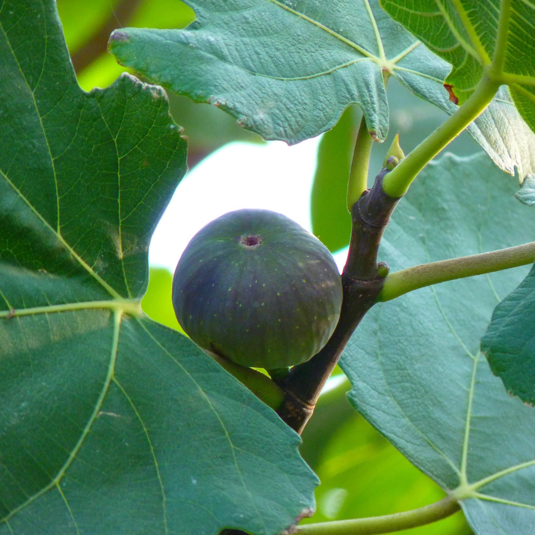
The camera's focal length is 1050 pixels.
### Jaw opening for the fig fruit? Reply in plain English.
It measures about 4.6 cm.

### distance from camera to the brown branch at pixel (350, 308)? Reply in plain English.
Looks like 30.0 cm.

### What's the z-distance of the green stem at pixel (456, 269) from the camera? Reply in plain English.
Depth: 28.8 cm.

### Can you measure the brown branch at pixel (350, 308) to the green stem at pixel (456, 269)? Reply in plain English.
It comes to 3.2 cm.

